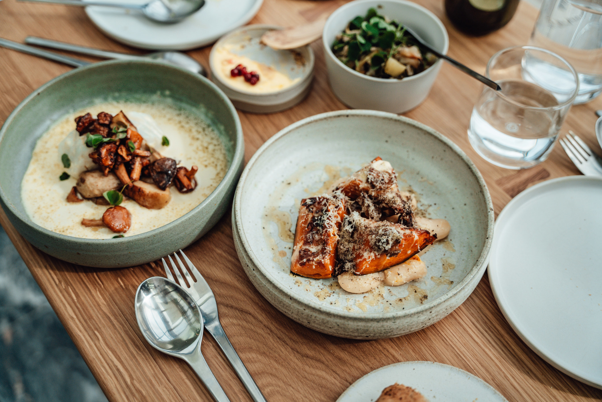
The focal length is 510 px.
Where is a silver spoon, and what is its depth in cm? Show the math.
Location: (123, 56)
Edges: (25, 39), (204, 68)
Size in the image = sqrt((204 - 25)^2 + (68 - 39)^2) = 181 px
True size: about 18.9 cm
Distance from the camera = focal length * true size / size in the image = 510 * 18.9 / 181 = 53.3 cm
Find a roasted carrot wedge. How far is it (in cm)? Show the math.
Location: (377, 244)
Edges: (338, 248), (436, 238)
Size in the image = sqrt((436 - 338)^2 + (248 - 238)^2) = 99 px
True size: about 7.2 cm
Distance from the camera = focal length * true size / size in the image = 510 * 7.2 / 99 = 37.1 cm
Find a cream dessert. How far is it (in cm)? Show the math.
Location: (158, 142)
Edges: (21, 196), (223, 147)
Size in the image = sqrt((223 - 21)^2 + (196 - 147)^2) = 208 px
True size: about 18.0 cm
Distance from the camera = focal length * true size / size in the image = 510 * 18.0 / 208 = 44.1 cm
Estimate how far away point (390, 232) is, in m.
0.37
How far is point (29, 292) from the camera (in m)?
0.64
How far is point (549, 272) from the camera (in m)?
0.40
